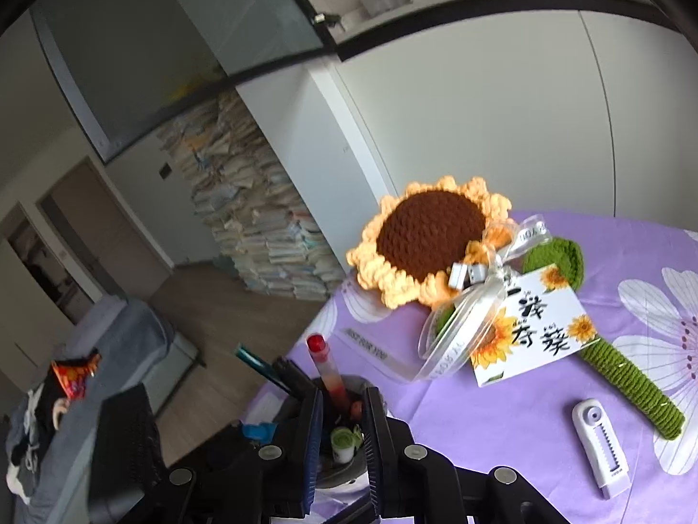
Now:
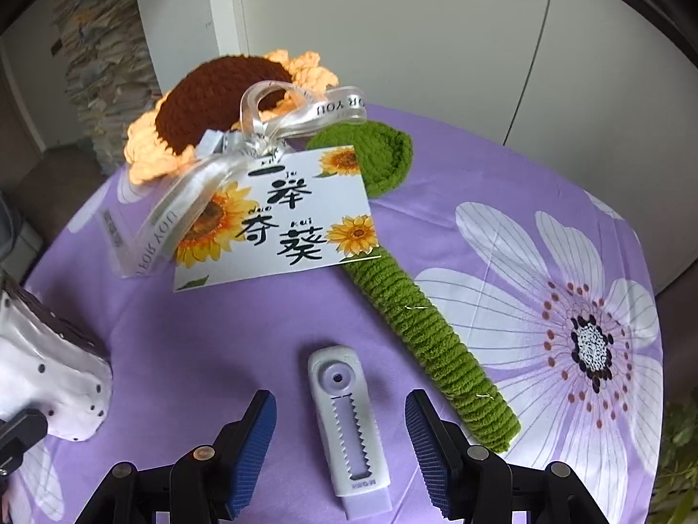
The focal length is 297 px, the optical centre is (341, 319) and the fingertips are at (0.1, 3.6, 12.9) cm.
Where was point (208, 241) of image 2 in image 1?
[493, 349]
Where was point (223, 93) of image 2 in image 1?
[445, 230]
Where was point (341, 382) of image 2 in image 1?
[597, 417]
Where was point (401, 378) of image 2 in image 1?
[619, 410]
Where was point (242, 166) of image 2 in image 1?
[502, 293]
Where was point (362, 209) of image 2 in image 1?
[579, 310]
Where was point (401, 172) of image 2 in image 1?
[581, 273]
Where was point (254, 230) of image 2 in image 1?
[523, 337]
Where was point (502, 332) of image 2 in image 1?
[663, 366]
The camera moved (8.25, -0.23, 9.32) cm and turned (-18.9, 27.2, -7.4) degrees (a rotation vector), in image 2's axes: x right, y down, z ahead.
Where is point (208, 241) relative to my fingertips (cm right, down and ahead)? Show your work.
Match in image 1: (493, 349)
Lens distortion: too large to triangulate
Estimated depth: about 14.4 cm
Right of the camera: about -7.2 cm
Down from the camera: about -4.2 cm
Offset = (right, down, depth) - fingertips = (-7.2, -4.2, 14.4) - (0.1, 3.6, 12.9) = (-7.3, -7.8, 1.5) cm
Would closing now pinch that exact spot? no
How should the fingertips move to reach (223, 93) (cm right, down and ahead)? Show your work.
Match in image 1: (445, 230)
Lens distortion: too large to triangulate
Estimated depth: about 16.4 cm
Right of the camera: about -9.0 cm
Down from the camera: about -17.2 cm
Offset = (right, down, depth) - fingertips = (-9.0, -17.2, 16.4) - (0.1, 3.6, 12.9) = (-9.1, -20.8, 3.5) cm
Would closing now pinch that exact spot? no
